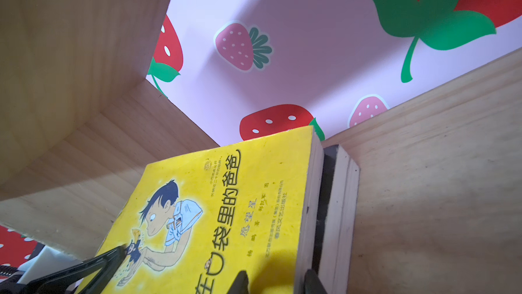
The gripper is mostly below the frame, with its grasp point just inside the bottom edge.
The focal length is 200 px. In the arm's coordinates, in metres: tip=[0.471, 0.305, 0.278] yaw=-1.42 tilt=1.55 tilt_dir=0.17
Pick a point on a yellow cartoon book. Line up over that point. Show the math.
Yellow cartoon book: pixel (242, 197)
Going straight down, the gripper lands at: (274, 283)
Gap right in the picture ≈ -0.002 m
Gap up in the picture ≈ 0.040 m
Picture right, in the arm's axes = (cos(yaw), sin(yaw)) = (cos(-1.42), sin(-1.42)) = (0.150, -0.989)
Picture up, in the arm's axes = (-sin(yaw), cos(yaw)) = (0.989, 0.150)
Move = gap right * picture right + gap up * picture up = -0.002 * (0.150, -0.989) + 0.040 * (0.989, 0.150) = (0.039, 0.008) m
Target = tip + move = (0.471, 0.305) + (0.039, 0.008) = (0.510, 0.313) m
Distance to move = sqrt(0.039^2 + 0.008^2) = 0.040 m
Lined up to begin with (within 0.02 m)? 0.040 >= 0.02, so no
